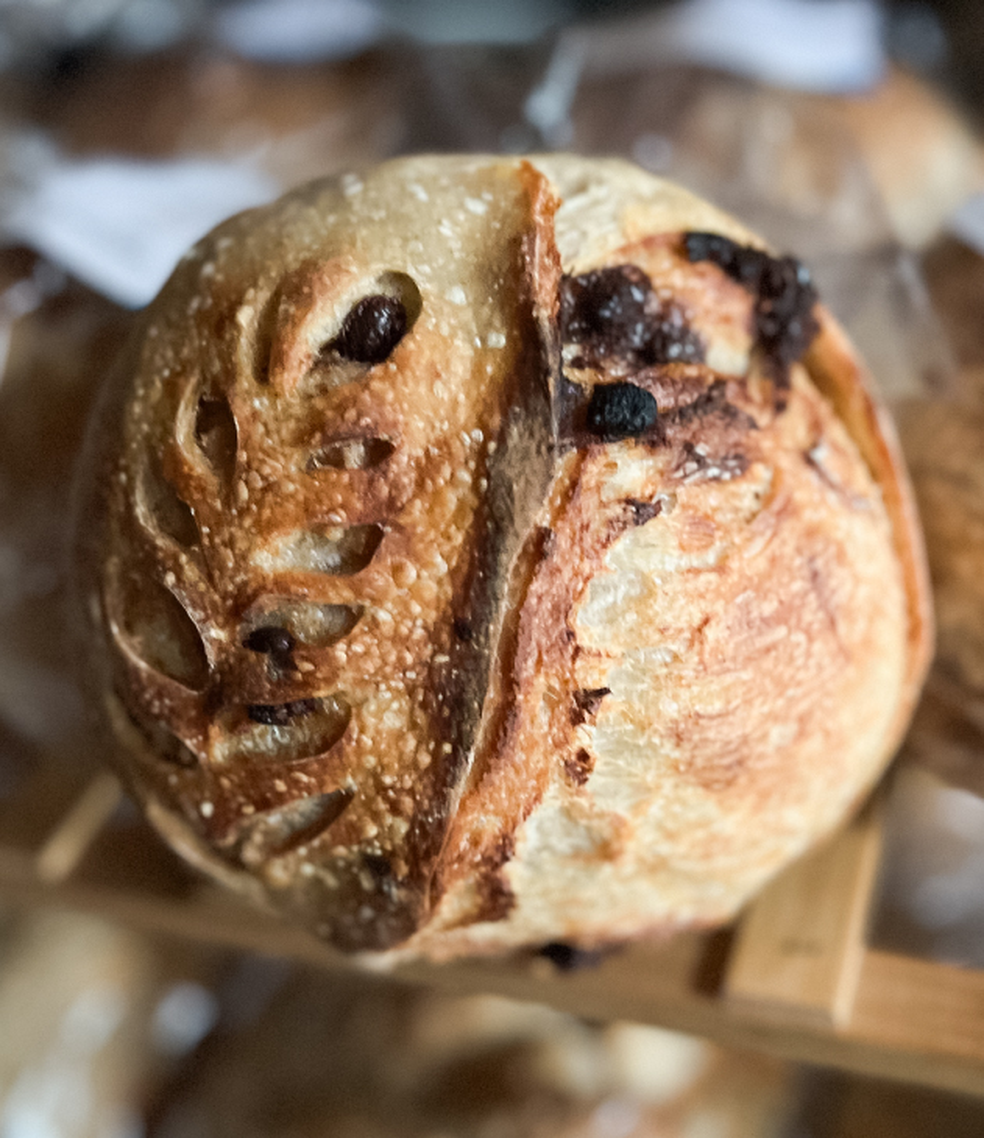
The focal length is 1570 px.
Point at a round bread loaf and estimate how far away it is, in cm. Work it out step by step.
Location: (496, 561)
Opposite edges: (84, 480), (927, 643)
Span in pixels = sqrt((927 - 84)^2 + (643 - 480)^2) = 859 px
Real span: about 20.0 cm
Depth = focal length * real span / span in pixels = 1570 * 20.0 / 859 = 36.6 cm
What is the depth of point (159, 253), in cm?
49.2
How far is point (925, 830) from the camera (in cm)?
51.2
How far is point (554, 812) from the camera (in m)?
0.368
